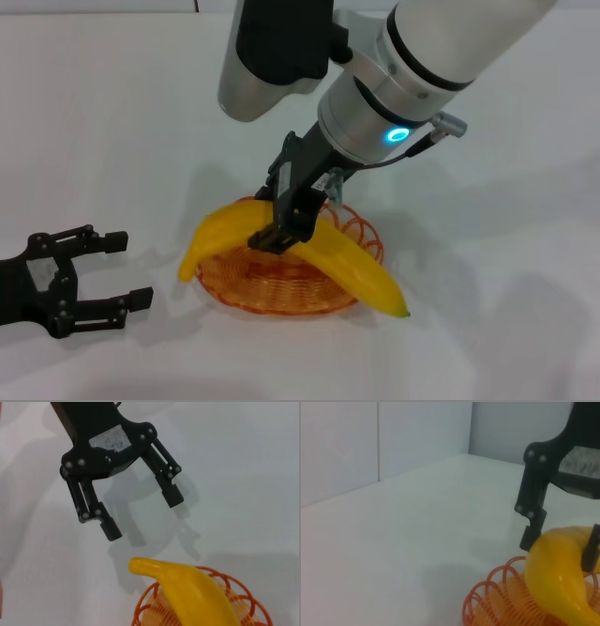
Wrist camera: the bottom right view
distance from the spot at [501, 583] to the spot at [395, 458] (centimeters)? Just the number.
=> 48.2
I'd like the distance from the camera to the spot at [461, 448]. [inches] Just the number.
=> 40.7
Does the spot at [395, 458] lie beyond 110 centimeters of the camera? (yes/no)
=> No.
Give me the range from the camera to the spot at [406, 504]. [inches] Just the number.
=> 25.1
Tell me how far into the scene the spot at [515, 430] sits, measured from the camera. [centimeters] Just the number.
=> 101.1
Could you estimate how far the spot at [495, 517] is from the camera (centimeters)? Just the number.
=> 61.4
